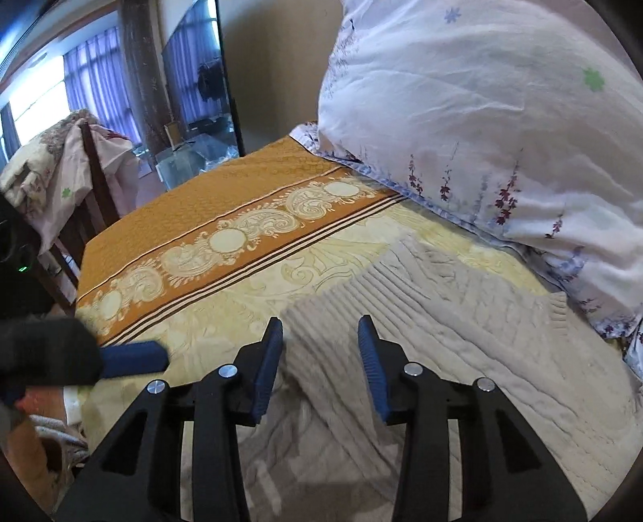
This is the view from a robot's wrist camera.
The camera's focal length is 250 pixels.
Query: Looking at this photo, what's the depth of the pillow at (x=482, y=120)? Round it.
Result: 15 cm
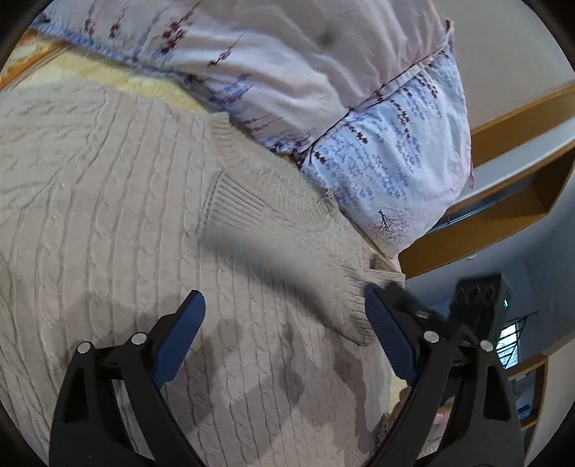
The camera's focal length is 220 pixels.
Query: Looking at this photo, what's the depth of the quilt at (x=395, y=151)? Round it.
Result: 29 cm
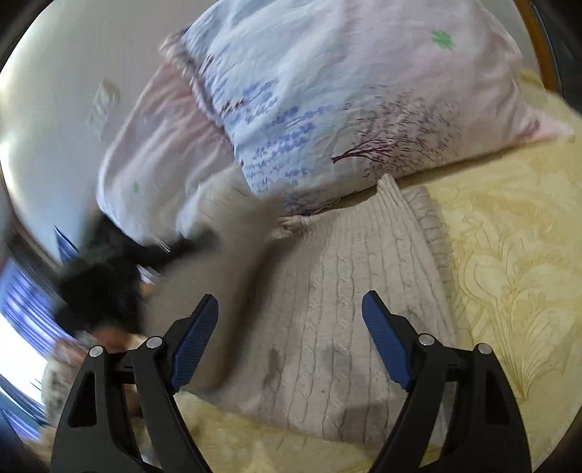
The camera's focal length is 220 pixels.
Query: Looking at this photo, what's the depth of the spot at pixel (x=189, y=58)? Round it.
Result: 25 cm
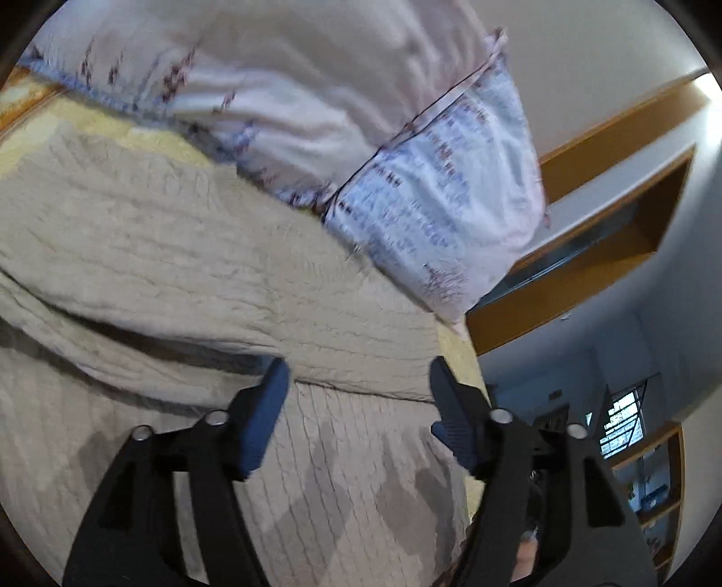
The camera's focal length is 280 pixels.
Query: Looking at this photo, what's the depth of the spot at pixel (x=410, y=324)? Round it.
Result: 38 cm
